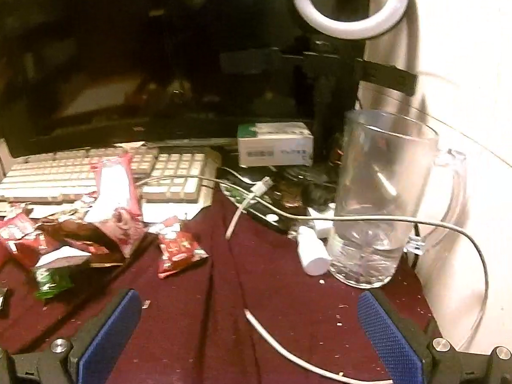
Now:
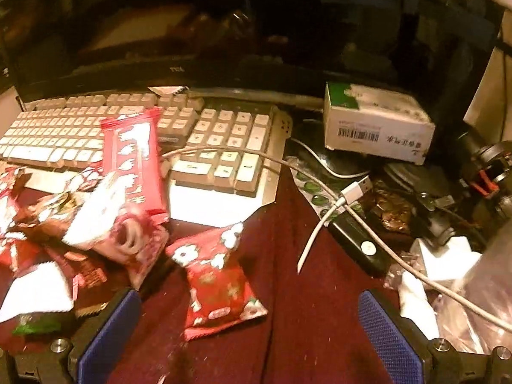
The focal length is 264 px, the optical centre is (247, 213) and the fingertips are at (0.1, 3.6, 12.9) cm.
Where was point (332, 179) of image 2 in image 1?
[248, 185]
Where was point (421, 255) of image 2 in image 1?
[310, 216]
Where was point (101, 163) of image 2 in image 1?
[94, 192]
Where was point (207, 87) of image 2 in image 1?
[160, 140]
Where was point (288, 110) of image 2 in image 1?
[218, 149]
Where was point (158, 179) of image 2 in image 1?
[135, 198]
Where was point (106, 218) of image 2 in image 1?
[106, 214]
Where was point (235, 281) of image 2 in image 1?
[188, 238]
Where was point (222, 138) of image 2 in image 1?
[173, 171]
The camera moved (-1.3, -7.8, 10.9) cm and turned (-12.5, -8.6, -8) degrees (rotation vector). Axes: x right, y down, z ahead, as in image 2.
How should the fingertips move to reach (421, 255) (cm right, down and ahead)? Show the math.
Match in image 1: (310, 216)
Lens distortion: too large to triangulate
Depth ~ 16.8 cm
Right of the camera ~ 13.3 cm
Down from the camera ~ 3.2 cm
From the fingertips = (right, down, depth) - fingertips = (13.3, 3.2, 16.8) - (0.1, 3.6, 12.9) = (13.2, -0.4, 3.9) cm
Would the fingertips close on that exact spot? no
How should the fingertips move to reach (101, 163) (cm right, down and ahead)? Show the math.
Match in image 1: (94, 192)
Lens distortion: too large to triangulate
Depth ~ 22.1 cm
Right of the camera ~ -13.9 cm
Down from the camera ~ -4.8 cm
From the fingertips = (right, down, depth) - fingertips = (-13.9, -4.8, 22.1) - (0.1, 3.6, 12.9) = (-14.0, -8.4, 9.2) cm
Would the fingertips close on that exact spot? no
